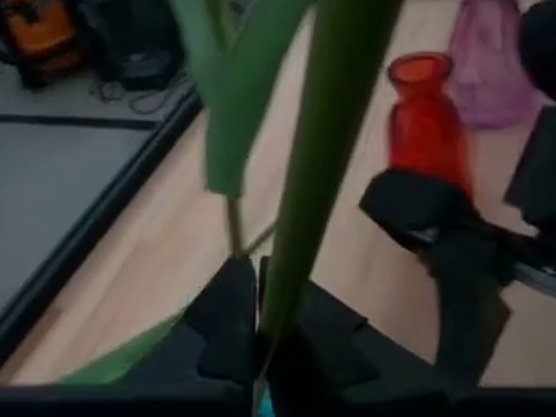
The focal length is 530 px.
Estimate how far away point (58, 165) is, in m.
2.173
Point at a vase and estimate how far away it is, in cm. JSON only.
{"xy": [427, 133], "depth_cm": 31.5}
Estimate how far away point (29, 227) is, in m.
1.926
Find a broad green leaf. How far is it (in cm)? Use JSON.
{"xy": [254, 55], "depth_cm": 13.2}
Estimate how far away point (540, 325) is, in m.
0.282
